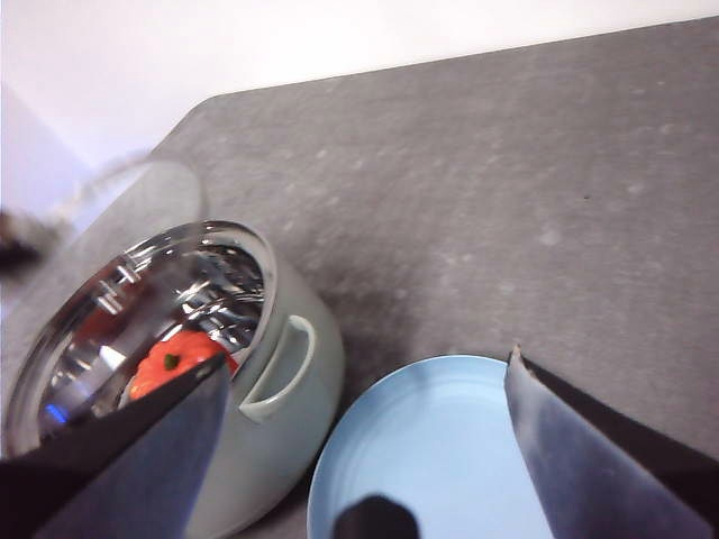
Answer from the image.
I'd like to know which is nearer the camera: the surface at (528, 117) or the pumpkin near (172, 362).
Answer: That's the pumpkin near (172, 362).
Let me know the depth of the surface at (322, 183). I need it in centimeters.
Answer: 65.8 cm.
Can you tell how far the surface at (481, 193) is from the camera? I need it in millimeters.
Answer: Roughly 528 mm.
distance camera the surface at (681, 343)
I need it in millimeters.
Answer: Close to 354 mm.
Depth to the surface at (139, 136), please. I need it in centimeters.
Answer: Around 122.7 cm.
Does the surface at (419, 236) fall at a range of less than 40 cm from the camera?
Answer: Nope
